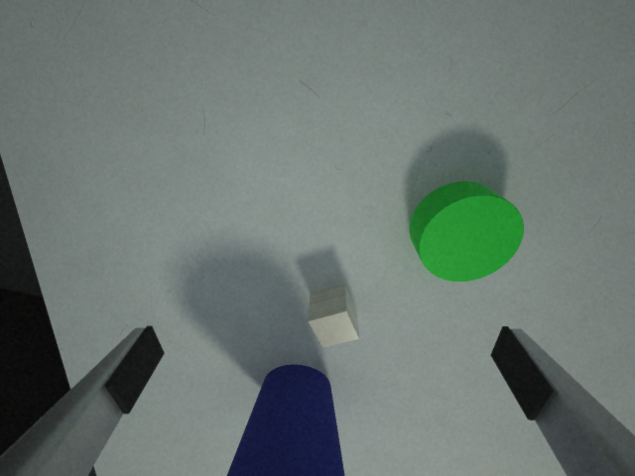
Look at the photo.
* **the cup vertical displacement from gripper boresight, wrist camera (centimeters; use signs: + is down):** 12.9
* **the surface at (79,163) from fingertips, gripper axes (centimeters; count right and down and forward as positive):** [-13.9, -2.8, 9.5]
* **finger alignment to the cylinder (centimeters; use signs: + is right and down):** [7.3, -0.1]
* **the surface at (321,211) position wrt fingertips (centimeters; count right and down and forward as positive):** [-0.2, -0.1, 9.3]
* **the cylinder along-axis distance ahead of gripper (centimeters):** 7.0
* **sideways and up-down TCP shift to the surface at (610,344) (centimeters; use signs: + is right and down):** [21.3, 10.3]
